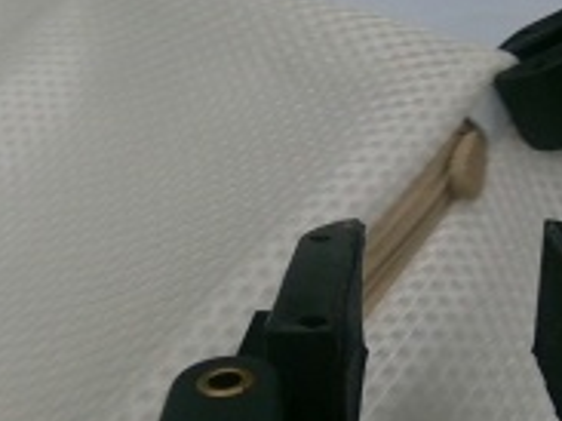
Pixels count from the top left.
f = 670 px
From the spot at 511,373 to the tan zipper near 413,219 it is 41 millimeters.
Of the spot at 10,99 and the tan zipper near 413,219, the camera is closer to the tan zipper near 413,219.
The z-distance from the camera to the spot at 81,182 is 216 millimeters.
